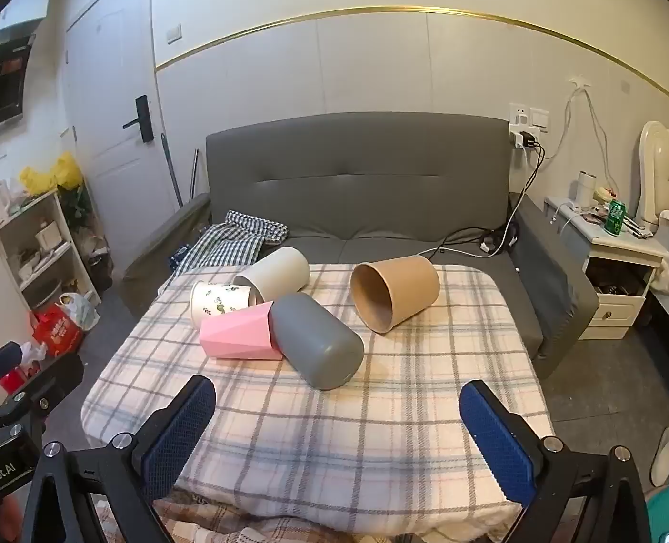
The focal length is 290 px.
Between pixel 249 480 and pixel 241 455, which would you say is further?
pixel 241 455

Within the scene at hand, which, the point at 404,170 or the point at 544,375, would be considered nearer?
the point at 544,375

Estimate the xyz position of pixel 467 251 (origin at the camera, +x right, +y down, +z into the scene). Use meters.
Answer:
(0.438, -0.070, 0.901)

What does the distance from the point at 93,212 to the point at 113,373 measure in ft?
6.063

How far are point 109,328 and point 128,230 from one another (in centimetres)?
63.6

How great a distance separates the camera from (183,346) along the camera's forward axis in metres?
0.366

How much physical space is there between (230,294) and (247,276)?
3.3cm

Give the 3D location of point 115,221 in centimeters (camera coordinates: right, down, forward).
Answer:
(-140.7, -35.3, 149.5)

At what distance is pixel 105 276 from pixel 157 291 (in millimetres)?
1238

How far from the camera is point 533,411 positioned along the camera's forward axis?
0.756 feet

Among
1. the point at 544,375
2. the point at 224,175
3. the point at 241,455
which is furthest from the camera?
the point at 224,175

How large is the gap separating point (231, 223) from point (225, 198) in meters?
0.134

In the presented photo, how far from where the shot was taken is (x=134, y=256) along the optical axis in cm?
82.4

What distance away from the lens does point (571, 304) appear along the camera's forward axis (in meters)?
0.493

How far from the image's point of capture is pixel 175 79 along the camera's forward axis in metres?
0.982

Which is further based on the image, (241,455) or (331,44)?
(331,44)

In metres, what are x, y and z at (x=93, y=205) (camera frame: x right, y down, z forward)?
(-1.633, -0.489, 1.457)

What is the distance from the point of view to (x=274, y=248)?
1.018 metres

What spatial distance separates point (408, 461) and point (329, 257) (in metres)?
0.767

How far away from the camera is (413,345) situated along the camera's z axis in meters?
0.338

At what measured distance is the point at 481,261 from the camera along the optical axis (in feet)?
2.808

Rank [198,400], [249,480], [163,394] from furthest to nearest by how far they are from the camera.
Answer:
1. [163,394]
2. [249,480]
3. [198,400]

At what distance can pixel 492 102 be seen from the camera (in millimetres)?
822
